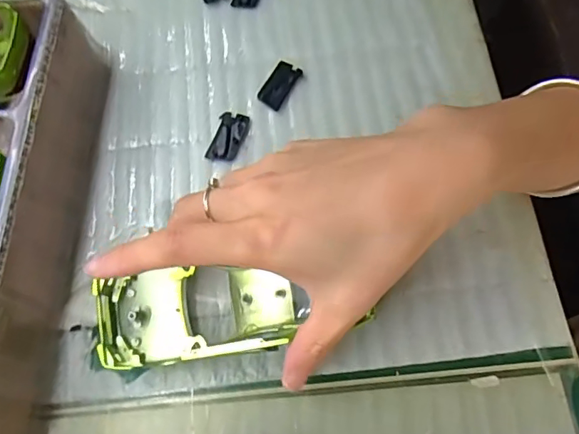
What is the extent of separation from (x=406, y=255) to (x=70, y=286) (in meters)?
0.182

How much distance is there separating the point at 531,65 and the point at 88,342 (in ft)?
2.826

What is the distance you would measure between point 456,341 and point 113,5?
12.19 inches

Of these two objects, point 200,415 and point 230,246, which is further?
point 200,415

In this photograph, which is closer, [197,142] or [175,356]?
[175,356]

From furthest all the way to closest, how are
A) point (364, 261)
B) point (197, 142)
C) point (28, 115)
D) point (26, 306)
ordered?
point (197, 142), point (28, 115), point (26, 306), point (364, 261)

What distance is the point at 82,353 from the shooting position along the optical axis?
25.4 cm

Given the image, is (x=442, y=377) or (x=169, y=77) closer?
(x=442, y=377)

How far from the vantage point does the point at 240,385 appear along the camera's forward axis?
24.4 centimetres

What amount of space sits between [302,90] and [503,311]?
0.571 ft

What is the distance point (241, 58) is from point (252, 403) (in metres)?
0.212

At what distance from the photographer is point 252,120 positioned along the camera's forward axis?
30.9 centimetres

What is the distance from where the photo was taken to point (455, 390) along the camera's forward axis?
0.237 m

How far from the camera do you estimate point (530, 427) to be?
8.96 inches

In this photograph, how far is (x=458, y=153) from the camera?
19.8 cm

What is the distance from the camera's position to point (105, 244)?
0.909 ft

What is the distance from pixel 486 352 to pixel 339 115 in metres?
0.160

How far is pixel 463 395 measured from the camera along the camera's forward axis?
0.235m

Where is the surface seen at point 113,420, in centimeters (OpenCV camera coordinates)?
(-8.7, 10.1, 24.2)

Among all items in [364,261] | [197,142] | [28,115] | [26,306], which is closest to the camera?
[364,261]

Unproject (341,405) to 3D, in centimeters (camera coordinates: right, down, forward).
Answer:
(2.5, 9.3, 23.8)

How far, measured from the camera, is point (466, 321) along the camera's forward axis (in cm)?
25.0

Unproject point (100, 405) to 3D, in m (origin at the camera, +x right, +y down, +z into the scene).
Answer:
(-0.095, 0.095, 0.245)
